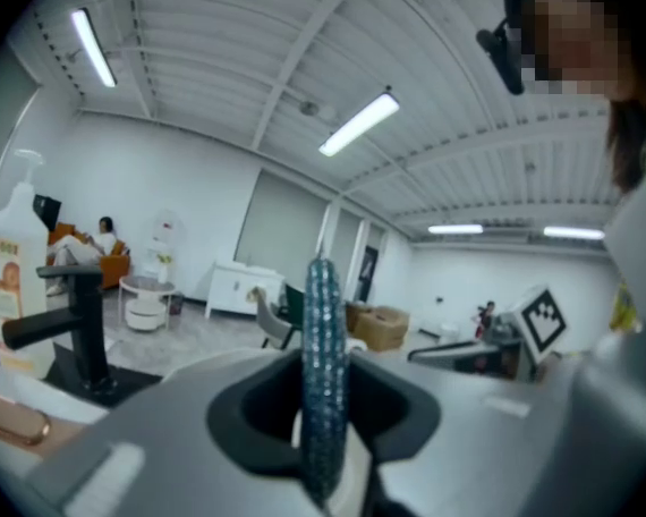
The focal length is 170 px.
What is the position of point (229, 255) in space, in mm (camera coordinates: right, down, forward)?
(-1525, -56, 2572)

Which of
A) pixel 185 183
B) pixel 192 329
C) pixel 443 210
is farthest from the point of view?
pixel 443 210

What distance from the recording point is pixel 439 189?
259.6 centimetres

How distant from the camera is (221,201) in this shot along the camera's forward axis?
246.0 cm

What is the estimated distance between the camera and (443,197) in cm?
277.1

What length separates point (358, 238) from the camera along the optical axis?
4.063 meters

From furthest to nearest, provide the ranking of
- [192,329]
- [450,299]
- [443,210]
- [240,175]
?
[450,299] > [443,210] > [240,175] > [192,329]

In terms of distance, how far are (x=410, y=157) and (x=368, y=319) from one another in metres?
2.542

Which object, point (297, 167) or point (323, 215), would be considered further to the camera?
point (323, 215)

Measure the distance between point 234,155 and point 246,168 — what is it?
0.311m

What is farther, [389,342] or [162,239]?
[389,342]

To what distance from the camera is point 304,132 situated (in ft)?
7.172

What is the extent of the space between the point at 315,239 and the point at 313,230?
19.4cm

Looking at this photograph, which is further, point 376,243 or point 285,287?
point 376,243

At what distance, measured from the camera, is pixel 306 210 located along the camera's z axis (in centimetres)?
337.7

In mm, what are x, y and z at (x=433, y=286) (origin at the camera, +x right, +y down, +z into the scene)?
(3127, 762, 4305)

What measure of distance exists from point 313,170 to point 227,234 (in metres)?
1.923

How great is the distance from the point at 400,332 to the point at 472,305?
2.443m

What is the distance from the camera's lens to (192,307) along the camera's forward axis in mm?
2075

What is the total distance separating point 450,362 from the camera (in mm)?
139

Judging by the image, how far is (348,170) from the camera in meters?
2.941

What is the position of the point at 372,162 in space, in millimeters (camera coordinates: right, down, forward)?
(802, -1567, 2538)

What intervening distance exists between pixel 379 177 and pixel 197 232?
302.7 centimetres
